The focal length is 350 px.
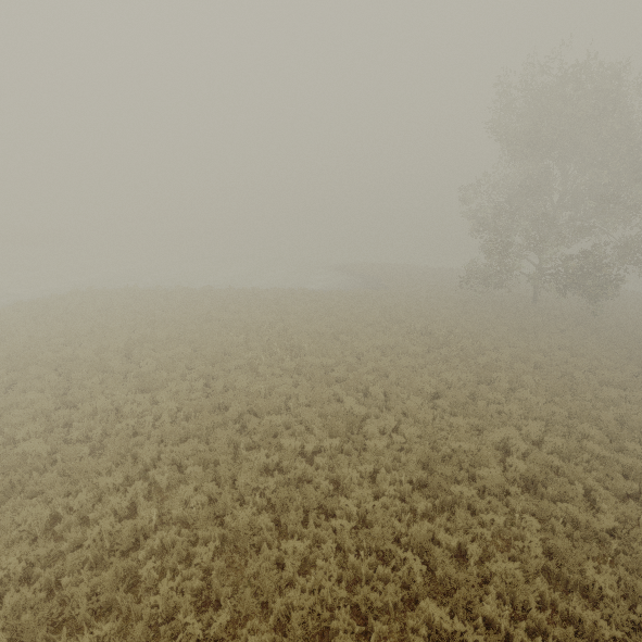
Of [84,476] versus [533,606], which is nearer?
[533,606]

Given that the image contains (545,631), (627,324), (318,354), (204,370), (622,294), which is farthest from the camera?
(622,294)

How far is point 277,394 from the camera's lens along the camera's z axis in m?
13.2

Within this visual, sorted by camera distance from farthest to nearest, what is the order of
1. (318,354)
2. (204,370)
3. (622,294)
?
1. (622,294)
2. (318,354)
3. (204,370)

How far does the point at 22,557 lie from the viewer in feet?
21.9

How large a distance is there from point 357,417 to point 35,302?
21.6m

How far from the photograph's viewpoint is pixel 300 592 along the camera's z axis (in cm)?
658

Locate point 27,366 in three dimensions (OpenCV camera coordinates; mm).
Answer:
(-11779, 1821, 14283)

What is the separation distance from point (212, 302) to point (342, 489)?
17967 millimetres

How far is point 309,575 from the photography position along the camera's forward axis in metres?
6.80

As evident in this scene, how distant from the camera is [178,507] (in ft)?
27.1

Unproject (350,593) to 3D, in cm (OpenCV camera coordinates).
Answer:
(54, 497, 647)

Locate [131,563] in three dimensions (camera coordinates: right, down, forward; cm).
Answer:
(-362, 464, 687)

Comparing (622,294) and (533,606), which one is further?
(622,294)

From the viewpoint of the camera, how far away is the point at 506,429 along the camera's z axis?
11428mm

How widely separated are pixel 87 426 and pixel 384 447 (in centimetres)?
905

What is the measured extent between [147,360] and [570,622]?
14.8 meters

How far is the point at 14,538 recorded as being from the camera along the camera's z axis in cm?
731

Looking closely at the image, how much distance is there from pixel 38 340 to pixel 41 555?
12.6 metres

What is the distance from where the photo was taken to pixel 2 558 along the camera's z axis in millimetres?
6507

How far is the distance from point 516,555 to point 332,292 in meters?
22.5

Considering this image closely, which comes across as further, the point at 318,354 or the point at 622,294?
the point at 622,294

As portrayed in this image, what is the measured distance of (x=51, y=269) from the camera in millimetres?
34755
